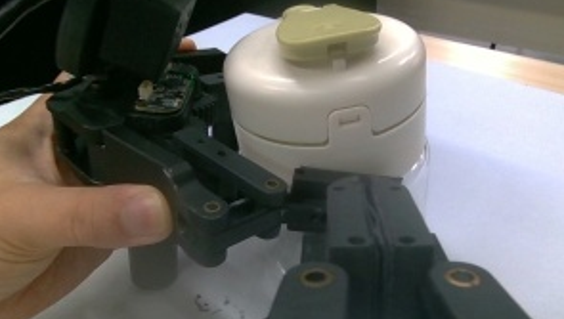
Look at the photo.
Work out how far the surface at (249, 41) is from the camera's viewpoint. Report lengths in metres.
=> Looks like 0.169 m.
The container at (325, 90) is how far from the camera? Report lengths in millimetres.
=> Estimated at 135 mm.
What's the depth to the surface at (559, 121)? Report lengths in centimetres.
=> Around 28.4 cm.
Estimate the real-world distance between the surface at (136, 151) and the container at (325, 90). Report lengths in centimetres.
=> They're about 6.2 cm apart.
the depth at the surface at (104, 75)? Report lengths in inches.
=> 6.2 in.
